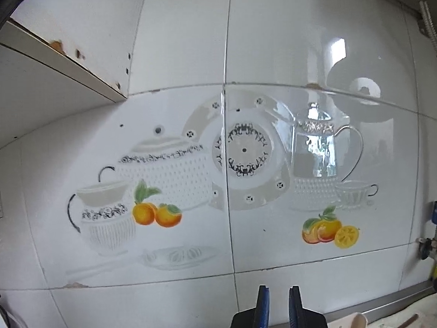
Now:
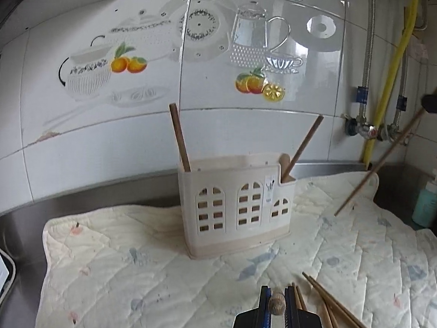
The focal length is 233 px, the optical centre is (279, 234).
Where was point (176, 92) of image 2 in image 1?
[228, 253]
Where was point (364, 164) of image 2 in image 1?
[433, 282]
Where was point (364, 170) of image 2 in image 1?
[434, 292]
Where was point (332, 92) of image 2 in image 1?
[408, 217]
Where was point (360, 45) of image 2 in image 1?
[434, 144]
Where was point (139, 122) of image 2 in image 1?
[186, 287]
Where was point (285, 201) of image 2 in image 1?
out of view
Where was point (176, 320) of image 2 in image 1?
out of view
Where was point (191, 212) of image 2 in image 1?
out of view
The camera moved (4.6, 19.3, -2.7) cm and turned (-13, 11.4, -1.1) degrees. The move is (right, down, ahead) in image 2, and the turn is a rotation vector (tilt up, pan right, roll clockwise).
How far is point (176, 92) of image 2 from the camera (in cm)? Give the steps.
In image 1: (228, 253)
Lens distortion: too large to triangulate
Depth by eye ≈ 31.0 cm
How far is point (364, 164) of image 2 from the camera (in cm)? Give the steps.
In image 1: (433, 282)
Lens distortion: too large to triangulate
Depth by eye ≈ 55.3 cm
